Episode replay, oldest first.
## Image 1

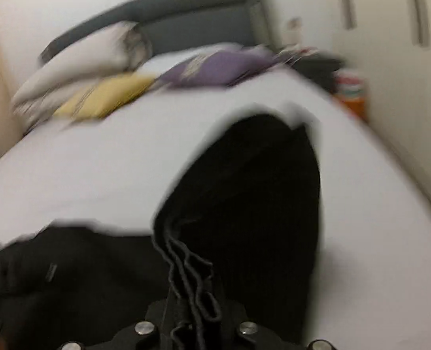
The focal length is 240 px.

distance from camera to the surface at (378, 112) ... 1409 mm.
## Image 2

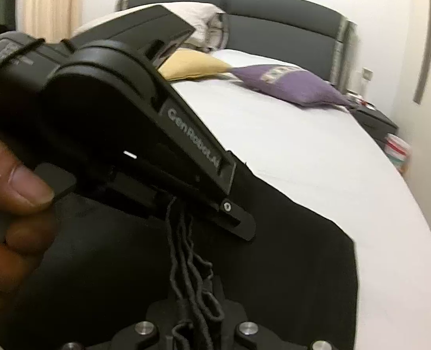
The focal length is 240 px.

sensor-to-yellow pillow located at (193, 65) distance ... 969 mm.
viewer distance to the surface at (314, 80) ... 940 mm.
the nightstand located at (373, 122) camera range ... 1606 mm.
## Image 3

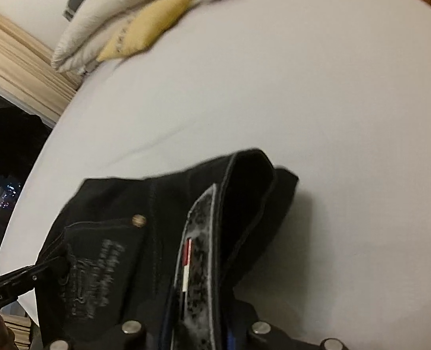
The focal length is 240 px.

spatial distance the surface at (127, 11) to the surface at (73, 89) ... 1538 mm.
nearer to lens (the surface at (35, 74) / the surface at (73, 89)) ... The surface at (35, 74).
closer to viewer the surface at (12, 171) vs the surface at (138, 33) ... The surface at (138, 33).
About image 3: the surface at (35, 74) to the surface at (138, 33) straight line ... 2013 mm.
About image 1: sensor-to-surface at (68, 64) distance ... 1293 mm.
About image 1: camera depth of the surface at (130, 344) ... 60 mm.
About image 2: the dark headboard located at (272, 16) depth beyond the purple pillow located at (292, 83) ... 807 mm.
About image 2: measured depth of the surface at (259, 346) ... 65 mm.
